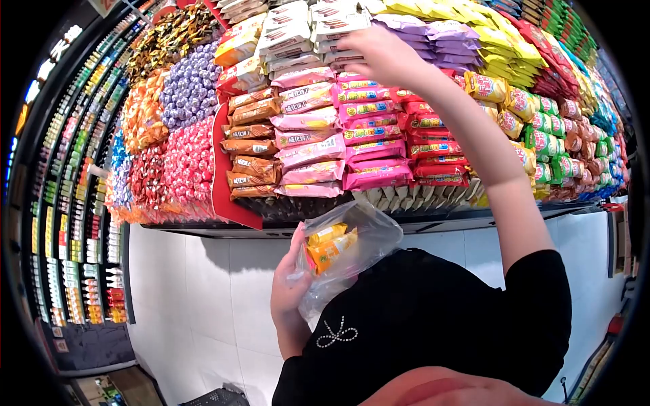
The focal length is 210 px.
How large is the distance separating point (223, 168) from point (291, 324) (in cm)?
35.5

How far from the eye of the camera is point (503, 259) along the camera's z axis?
0.197 metres

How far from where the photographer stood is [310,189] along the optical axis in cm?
40.5

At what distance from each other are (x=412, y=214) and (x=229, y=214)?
0.556 metres

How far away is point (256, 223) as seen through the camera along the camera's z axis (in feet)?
1.931

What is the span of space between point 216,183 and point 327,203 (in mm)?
259

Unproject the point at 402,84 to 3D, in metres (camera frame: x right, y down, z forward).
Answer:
(0.086, -0.140, 0.193)

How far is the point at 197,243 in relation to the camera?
67.94 inches

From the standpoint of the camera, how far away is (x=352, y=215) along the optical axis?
2.616 ft

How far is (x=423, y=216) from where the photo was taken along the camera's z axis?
2.184ft

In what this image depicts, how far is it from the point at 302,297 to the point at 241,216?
0.302 m

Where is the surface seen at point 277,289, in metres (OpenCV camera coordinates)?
(-0.075, 0.124, 0.297)

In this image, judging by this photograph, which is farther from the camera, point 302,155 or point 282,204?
point 282,204

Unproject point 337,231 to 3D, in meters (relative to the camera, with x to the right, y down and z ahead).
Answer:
(0.030, 0.058, 0.535)

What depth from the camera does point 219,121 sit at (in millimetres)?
393

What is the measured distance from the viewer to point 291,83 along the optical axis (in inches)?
14.63

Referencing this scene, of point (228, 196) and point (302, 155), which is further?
point (228, 196)

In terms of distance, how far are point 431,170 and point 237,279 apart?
1.636 m

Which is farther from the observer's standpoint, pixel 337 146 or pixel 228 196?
pixel 228 196

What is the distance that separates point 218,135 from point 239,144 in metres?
0.059

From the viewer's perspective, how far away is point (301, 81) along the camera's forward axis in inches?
14.53
